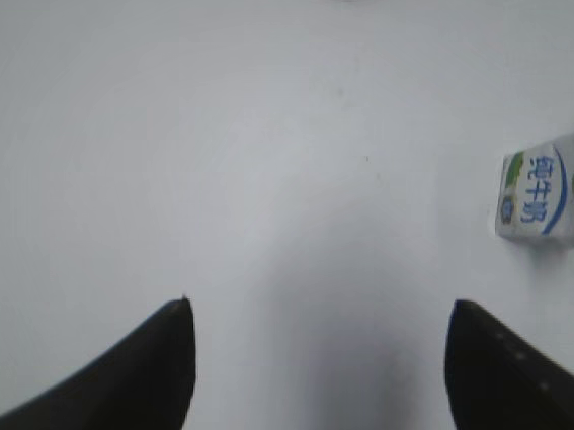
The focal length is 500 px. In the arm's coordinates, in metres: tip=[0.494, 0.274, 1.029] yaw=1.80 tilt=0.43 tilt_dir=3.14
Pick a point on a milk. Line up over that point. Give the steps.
Milk: pixel (553, 196)
Spot straight below the gripper: (278, 270)
Gap right in the picture ~ 0.166 m
Gap up in the picture ~ 0.053 m
Picture right, in the arm's axes = (cos(yaw), sin(yaw)) = (cos(1.80), sin(1.80)) = (-0.227, 0.974)
Picture up, in the arm's axes = (-sin(yaw), cos(yaw)) = (-0.974, -0.227)
Move = gap right * picture right + gap up * picture up = 0.166 * (-0.227, 0.974) + 0.053 * (-0.974, -0.227) = (-0.089, 0.150) m
Goal = tip + move = (0.494, 0.274) + (-0.089, 0.150) = (0.405, 0.424) m
Length of the move = sqrt((-0.089)**2 + 0.150**2) = 0.174 m
Lined up before moving (within 0.02 m)? 0.174 >= 0.02, so no
